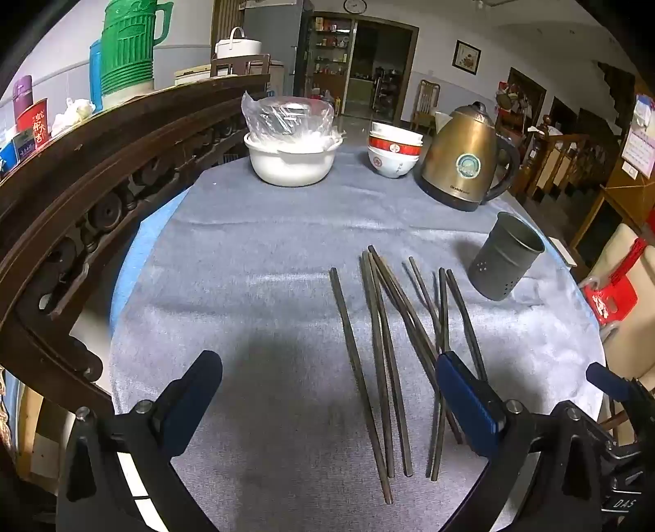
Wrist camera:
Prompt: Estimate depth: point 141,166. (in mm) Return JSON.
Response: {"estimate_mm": 295}

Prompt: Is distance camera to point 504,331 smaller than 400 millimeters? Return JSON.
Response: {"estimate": true}

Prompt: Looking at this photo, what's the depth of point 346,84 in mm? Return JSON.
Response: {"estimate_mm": 3381}

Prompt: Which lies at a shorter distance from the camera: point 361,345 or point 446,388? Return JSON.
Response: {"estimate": "point 446,388"}

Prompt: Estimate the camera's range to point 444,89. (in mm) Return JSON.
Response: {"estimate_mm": 3092}

